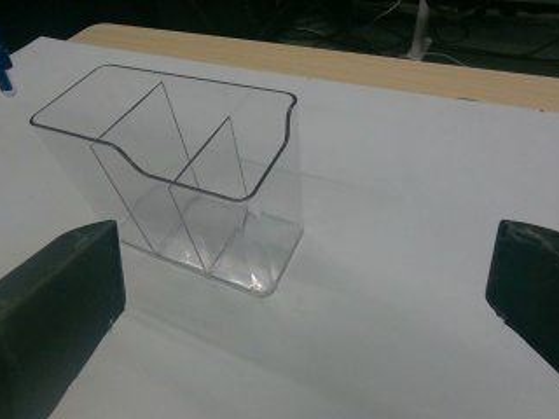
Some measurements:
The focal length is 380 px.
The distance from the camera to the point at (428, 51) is 160cm.
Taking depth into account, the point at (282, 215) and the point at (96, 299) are 14cm apart.
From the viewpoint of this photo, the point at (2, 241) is 27cm away.
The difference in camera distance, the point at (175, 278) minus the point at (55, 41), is -26cm.
